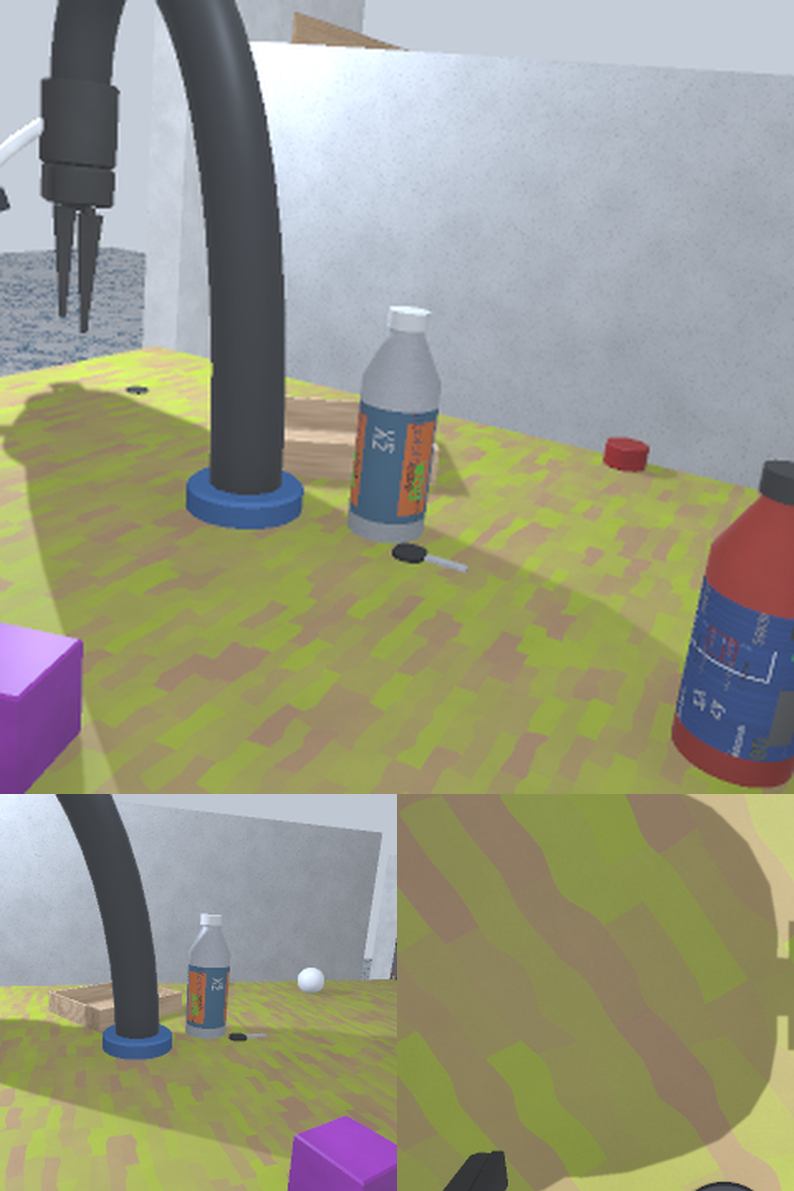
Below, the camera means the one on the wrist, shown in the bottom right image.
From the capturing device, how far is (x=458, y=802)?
0.621 ft

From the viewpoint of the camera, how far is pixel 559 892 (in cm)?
19.3

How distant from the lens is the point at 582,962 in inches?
7.81

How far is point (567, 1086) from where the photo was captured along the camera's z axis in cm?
21.3

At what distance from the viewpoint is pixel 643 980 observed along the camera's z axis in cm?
19.7

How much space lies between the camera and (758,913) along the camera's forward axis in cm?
18.4
